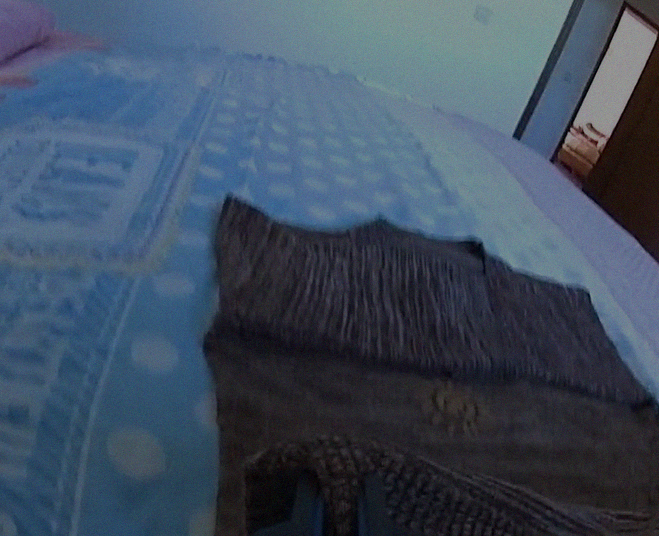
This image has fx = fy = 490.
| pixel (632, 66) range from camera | 150.7in |
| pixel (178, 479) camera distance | 8.2in |
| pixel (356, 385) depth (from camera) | 12.0in |
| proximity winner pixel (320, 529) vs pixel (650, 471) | Pixel (320, 529) |
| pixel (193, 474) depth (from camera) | 8.5in |
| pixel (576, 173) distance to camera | 175.1in |
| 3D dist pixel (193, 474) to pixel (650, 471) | 13.6in |
